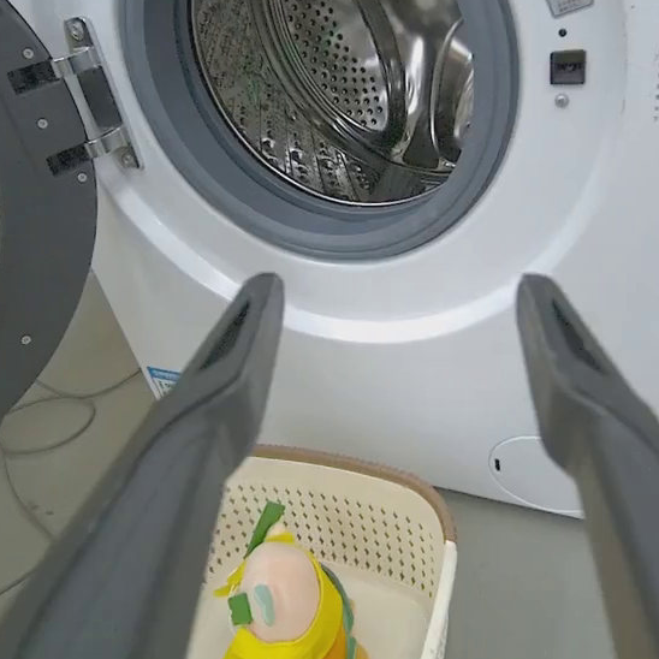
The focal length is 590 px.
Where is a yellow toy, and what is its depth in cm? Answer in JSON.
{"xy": [297, 655], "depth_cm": 43.8}
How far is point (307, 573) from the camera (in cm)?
47.2
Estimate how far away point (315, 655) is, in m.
0.45
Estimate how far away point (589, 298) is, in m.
0.45
